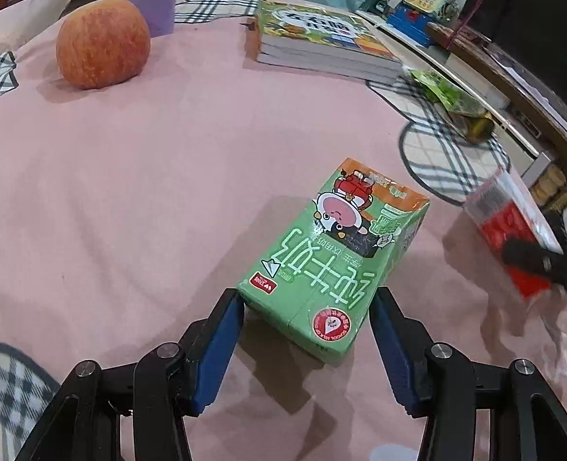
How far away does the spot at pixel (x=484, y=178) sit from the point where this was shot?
roughly 233 millimetres
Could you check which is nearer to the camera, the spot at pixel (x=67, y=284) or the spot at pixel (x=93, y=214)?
the spot at pixel (x=67, y=284)
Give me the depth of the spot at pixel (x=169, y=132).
roughly 185 millimetres
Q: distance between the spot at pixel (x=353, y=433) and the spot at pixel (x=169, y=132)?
roughly 204 millimetres
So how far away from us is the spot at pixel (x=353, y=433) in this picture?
roughly 105 millimetres
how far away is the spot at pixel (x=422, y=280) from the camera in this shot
roughly 155 millimetres
